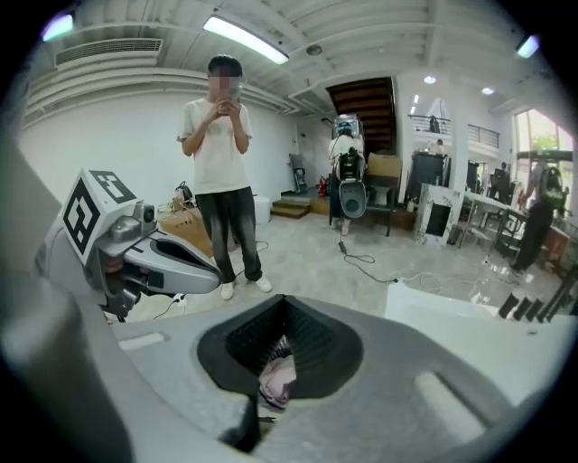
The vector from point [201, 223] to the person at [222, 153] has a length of 3.3 ft.
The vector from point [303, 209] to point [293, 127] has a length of 8.3 ft.
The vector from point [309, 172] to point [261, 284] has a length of 13.7 ft.
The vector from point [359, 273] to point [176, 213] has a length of 6.6 ft.
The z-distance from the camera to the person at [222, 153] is 2.3 ft.
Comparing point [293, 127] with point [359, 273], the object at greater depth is point [293, 127].
